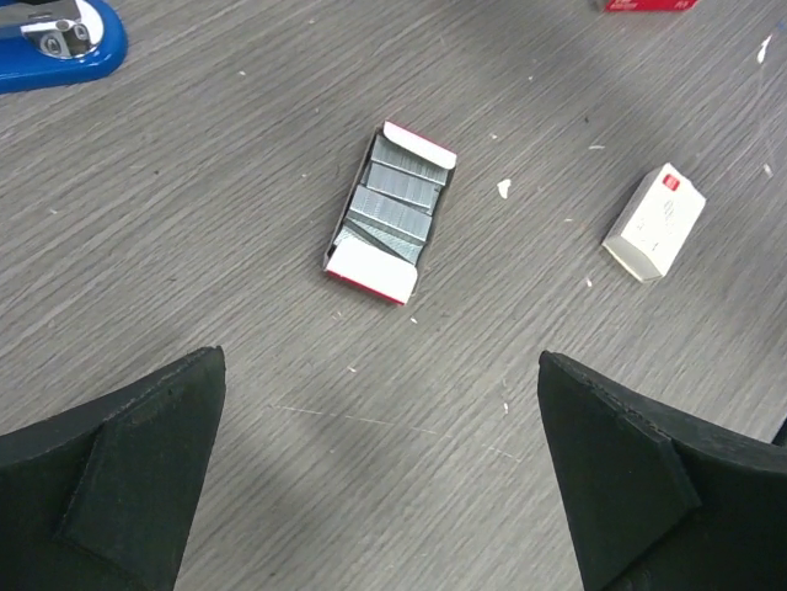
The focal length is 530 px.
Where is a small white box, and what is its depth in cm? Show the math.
Position in the image: (652, 228)
Edges: (627, 269), (685, 179)
Size in pixels = √((685 - 627)² + (269 - 179)²) = 107 px
True size ≈ 5.7 cm
Depth = focal length · true size / size in pixels = 530 · 5.7 / 107 = 28.2 cm
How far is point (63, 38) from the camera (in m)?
0.202
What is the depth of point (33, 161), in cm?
19.9
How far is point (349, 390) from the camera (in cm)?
21.5
